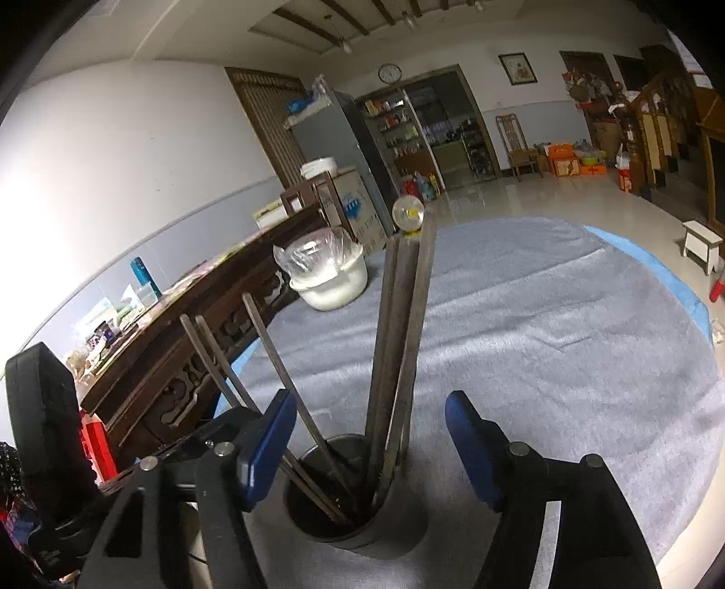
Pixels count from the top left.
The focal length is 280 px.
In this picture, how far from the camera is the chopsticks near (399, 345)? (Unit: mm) Roughly 124 millimeters from the viewpoint.
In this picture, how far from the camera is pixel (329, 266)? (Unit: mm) Roughly 551 millimeters from the viewpoint.
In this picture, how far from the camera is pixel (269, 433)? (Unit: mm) Roughly 87 millimeters from the viewpoint.
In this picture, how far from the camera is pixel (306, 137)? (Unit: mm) Roughly 2556 millimeters from the viewpoint.
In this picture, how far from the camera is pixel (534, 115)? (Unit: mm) Roughly 2883 millimeters from the viewpoint.
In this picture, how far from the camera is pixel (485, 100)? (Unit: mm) Roughly 3065 millimeters from the viewpoint.
